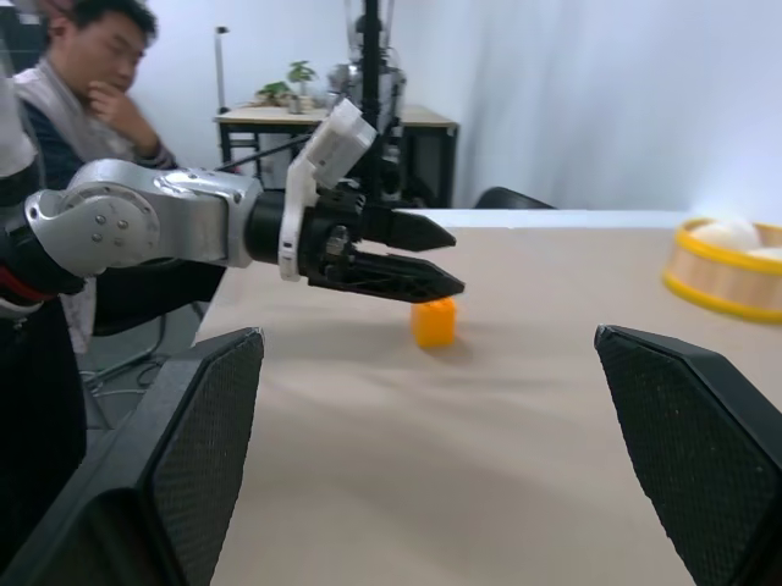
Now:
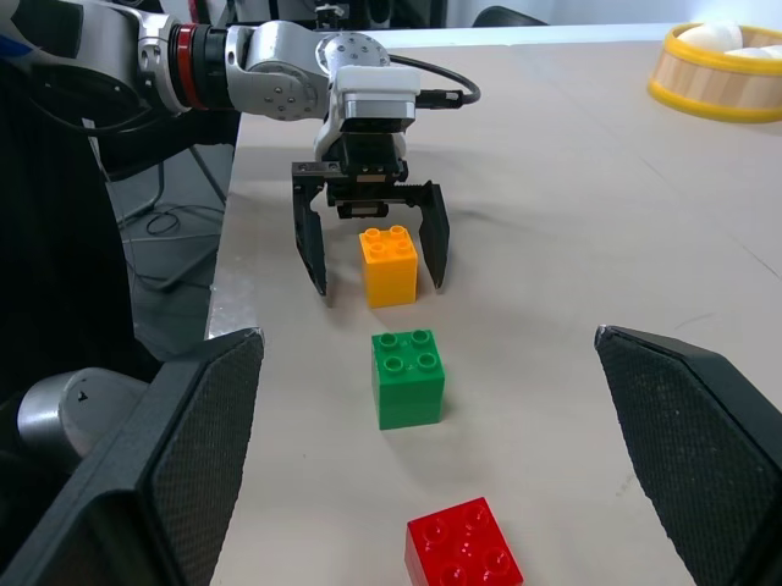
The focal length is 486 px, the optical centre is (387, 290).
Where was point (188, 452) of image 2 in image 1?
on the gripper
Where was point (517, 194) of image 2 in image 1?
[523, 422]
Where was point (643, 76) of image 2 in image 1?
[655, 266]
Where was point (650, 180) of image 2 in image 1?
hidden
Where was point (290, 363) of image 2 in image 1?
out of view
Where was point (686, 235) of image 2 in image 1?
hidden
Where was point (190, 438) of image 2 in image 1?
on the gripper
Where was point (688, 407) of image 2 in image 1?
on the gripper
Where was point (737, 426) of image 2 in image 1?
on the gripper
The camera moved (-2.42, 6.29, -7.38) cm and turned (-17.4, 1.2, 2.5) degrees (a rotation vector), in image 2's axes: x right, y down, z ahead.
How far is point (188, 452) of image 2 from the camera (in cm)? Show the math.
Match in image 1: it moves with the camera, so can't triangulate
Depth by eye ≈ 6.5 cm
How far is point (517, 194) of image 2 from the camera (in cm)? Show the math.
Match in image 1: (523, 422)
Lens distortion: small
Corrected for the turn = (523, 422) rotated by (17.4, -1.2, -2.5) degrees = (510, 265)
Parallax in y = 265 - 194 = 71 px
Pixels from centre = 265 - 290 = -25 px
Depth = (focal length × move down - pixels from centre × move ahead) / parallax = (486 × 6.29 - (-25) × (-7.38)) / 71 = (3056.94 - 184.5) / 71 = 2872.44 / 71 = 40.5 cm
